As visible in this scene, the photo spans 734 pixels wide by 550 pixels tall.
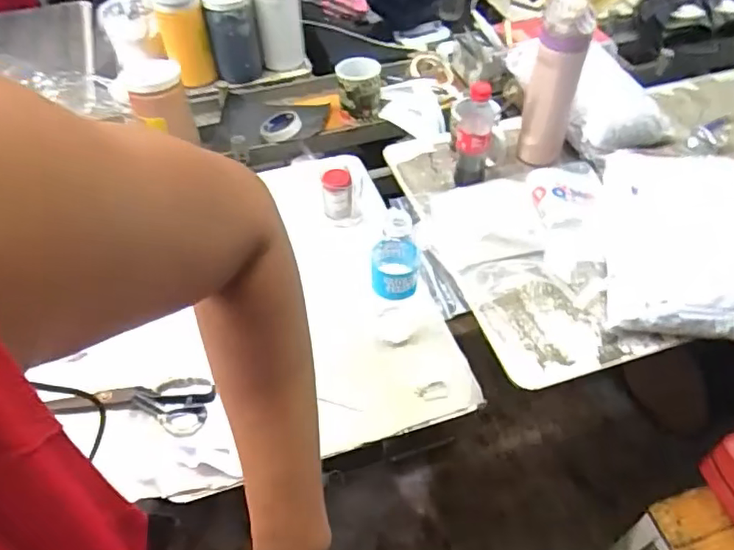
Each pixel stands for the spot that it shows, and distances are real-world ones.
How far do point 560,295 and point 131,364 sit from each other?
600mm

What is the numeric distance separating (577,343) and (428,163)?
1.458ft

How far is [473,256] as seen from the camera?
87.5 cm

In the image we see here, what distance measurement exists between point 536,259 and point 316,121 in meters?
0.560

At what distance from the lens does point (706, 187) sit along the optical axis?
857mm

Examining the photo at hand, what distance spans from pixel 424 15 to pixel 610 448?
1171 mm

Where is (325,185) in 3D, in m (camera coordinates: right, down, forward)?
(-0.064, -0.139, 0.899)

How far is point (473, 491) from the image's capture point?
56.78 inches

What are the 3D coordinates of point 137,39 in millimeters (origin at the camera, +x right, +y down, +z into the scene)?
(-477, -489, 1220)

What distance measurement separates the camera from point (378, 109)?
3.668 feet

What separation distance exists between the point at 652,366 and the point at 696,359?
0.320 feet

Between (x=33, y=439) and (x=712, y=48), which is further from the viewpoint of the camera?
(x=712, y=48)

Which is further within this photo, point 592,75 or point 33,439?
point 592,75

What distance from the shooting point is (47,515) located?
166mm

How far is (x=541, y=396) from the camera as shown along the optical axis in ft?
4.935

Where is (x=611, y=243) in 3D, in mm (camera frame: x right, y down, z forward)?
(376, -48, 872)

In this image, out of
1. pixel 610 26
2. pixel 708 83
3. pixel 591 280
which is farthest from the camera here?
pixel 610 26

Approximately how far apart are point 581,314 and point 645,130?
41.9 cm

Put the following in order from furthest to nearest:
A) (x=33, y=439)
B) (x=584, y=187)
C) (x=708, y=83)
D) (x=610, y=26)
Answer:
1. (x=610, y=26)
2. (x=708, y=83)
3. (x=584, y=187)
4. (x=33, y=439)

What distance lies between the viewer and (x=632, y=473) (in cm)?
142.5

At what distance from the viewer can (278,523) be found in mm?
375

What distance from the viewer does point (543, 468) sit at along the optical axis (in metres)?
1.462

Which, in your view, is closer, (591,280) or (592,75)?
(591,280)
